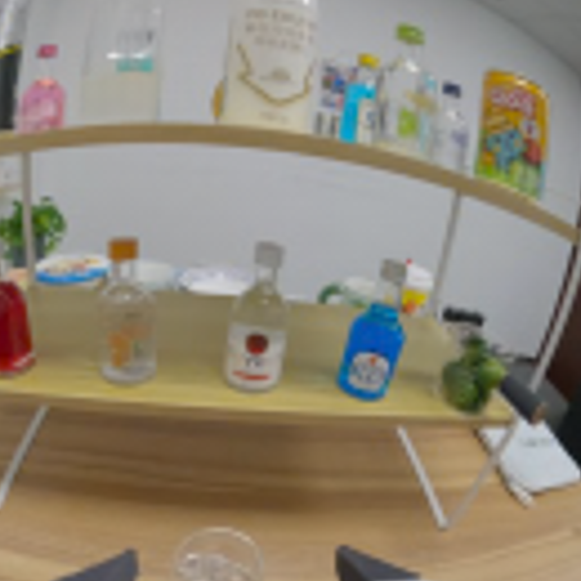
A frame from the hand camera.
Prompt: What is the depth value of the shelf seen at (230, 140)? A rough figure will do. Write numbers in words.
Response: One hundred eighty-four millimetres.

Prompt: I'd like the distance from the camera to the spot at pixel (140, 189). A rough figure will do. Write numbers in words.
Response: One thousand eight hundred ninety-three millimetres.

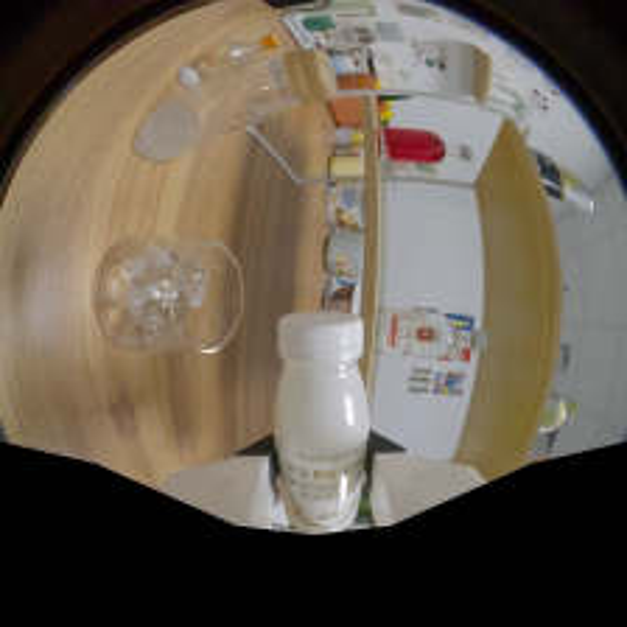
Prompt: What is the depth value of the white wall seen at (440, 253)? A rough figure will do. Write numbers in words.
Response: One thousand seven hundred eighty-nine millimetres.

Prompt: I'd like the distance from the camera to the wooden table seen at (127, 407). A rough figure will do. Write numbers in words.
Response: One hundred thirty-six millimetres.

